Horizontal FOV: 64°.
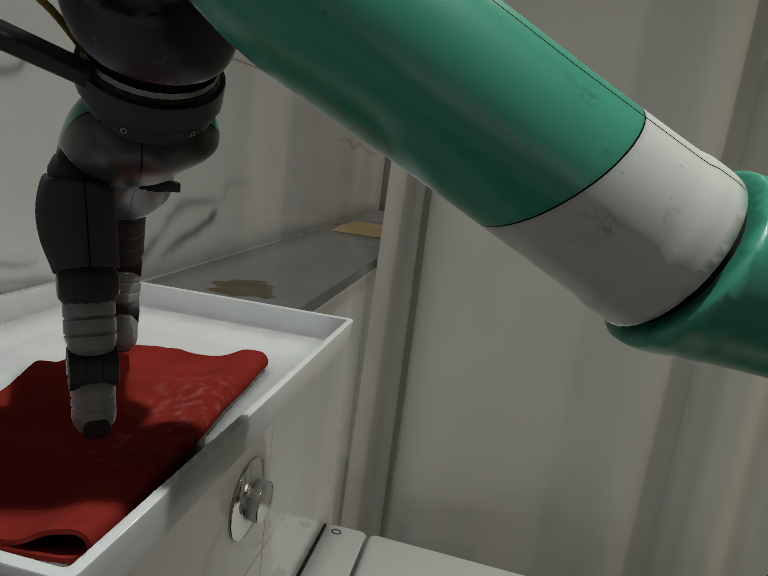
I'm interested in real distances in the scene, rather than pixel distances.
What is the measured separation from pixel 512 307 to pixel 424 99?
0.921 metres

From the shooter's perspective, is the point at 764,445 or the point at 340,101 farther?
the point at 764,445

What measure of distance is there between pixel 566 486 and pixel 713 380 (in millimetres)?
327

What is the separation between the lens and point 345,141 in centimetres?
152.4

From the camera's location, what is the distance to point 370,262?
3.540 feet

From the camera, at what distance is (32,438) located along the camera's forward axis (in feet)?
1.139

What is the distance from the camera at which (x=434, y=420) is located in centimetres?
114.3

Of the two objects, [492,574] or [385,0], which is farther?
[492,574]

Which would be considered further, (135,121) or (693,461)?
(693,461)

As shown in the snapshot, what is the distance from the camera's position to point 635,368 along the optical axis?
1070mm

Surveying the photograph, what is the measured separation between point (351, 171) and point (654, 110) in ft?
2.654

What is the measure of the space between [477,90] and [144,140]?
158 millimetres

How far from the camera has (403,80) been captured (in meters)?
0.215

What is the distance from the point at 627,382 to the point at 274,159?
734 millimetres

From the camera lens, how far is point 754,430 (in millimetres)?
1053

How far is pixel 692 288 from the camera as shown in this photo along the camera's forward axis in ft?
0.764

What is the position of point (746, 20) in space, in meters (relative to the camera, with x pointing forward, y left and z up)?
(0.945, -0.554, 0.409)

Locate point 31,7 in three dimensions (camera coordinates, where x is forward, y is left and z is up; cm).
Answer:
(52.4, 29.9, 23.8)

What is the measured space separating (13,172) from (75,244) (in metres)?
0.294

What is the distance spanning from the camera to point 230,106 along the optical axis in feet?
2.967

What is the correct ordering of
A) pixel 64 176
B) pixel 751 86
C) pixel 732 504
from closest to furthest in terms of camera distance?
pixel 64 176
pixel 751 86
pixel 732 504

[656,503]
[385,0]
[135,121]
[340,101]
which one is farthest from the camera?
[656,503]

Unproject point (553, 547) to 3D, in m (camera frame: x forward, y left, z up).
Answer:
(1.196, -0.328, -0.502)
